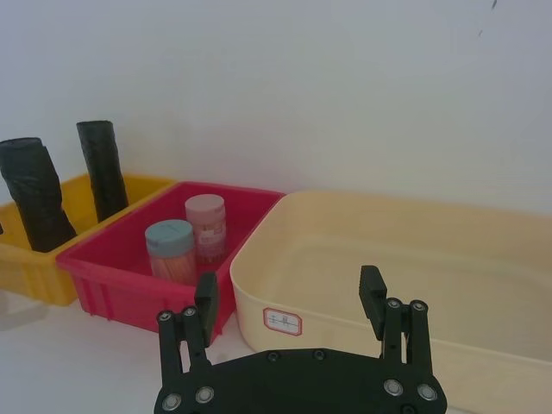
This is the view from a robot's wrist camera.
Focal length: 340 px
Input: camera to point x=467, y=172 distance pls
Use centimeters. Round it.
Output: The depth is 42 cm.
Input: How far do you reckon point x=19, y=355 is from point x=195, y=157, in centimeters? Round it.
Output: Estimated: 33 cm.
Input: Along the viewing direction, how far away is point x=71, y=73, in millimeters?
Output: I'd estimate 546 mm.
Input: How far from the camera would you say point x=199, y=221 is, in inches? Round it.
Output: 16 in or so.
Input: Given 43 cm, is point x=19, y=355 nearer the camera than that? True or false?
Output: true
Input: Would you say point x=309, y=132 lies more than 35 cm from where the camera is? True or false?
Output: true
